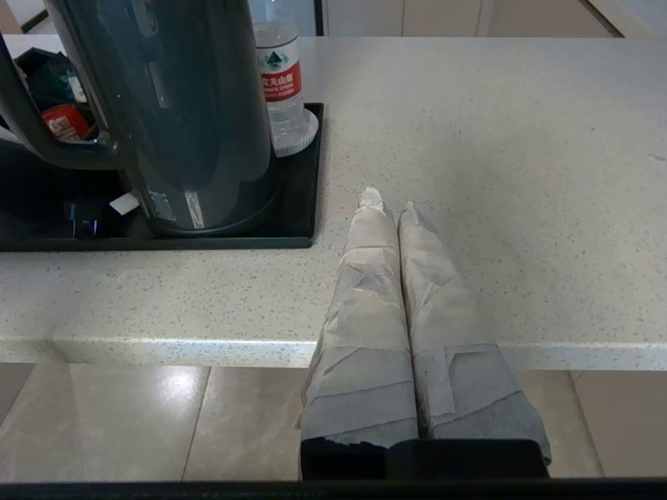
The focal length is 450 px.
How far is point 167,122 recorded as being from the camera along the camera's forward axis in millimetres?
334

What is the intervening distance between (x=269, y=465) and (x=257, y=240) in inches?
34.25

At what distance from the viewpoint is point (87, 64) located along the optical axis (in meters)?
0.309

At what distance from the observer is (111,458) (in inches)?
44.36

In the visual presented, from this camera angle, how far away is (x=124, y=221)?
43.3cm

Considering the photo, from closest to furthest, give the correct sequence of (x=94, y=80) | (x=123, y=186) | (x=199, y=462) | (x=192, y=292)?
(x=94, y=80)
(x=192, y=292)
(x=123, y=186)
(x=199, y=462)

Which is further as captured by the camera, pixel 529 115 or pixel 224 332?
pixel 529 115

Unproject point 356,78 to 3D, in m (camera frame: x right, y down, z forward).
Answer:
(0.033, -0.248, 0.644)

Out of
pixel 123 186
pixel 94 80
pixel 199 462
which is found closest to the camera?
pixel 94 80

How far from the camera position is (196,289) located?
0.386m

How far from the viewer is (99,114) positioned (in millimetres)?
339

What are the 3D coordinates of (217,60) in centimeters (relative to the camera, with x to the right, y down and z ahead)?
(-8.3, -13.5, 32.2)

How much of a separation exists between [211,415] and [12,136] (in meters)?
0.927

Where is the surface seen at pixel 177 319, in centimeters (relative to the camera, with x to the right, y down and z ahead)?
(-12.6, 5.6, 36.6)

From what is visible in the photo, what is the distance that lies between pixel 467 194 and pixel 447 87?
0.772 feet

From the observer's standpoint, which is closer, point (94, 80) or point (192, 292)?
point (94, 80)

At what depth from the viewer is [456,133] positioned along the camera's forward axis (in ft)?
1.769

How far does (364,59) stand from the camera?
2.261 feet

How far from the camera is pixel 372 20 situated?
188.5 centimetres

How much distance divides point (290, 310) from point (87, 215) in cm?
20.7

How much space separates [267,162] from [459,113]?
28.9 cm

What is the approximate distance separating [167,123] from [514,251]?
12.26 inches

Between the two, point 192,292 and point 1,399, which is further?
point 1,399
